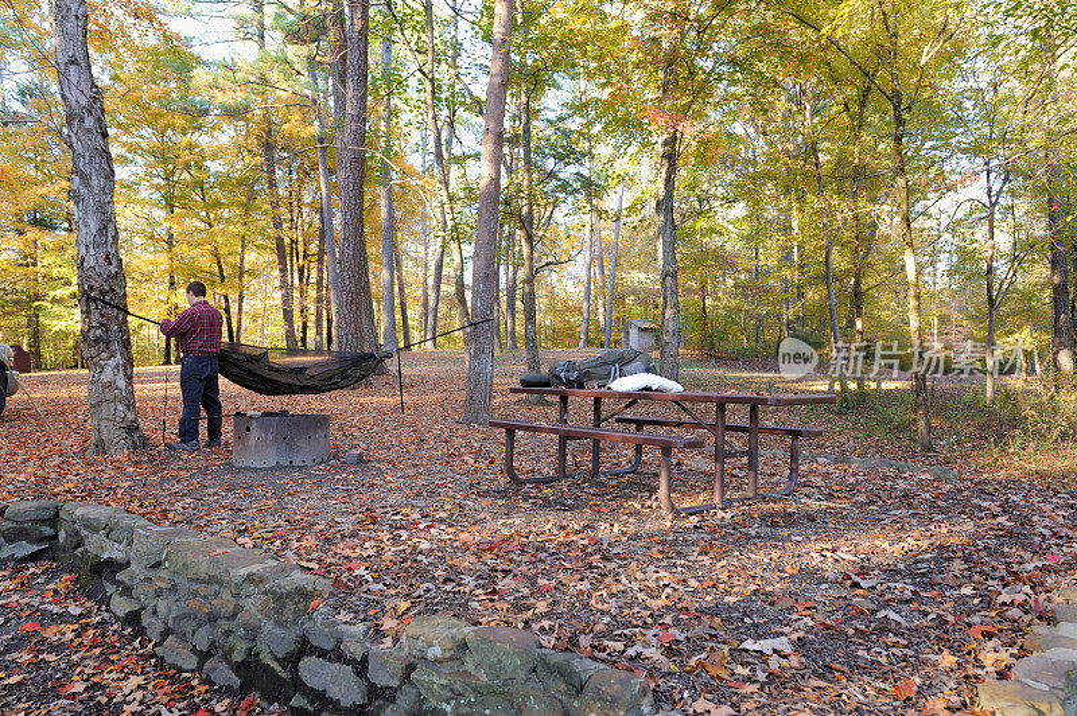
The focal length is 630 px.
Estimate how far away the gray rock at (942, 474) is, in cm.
555.7
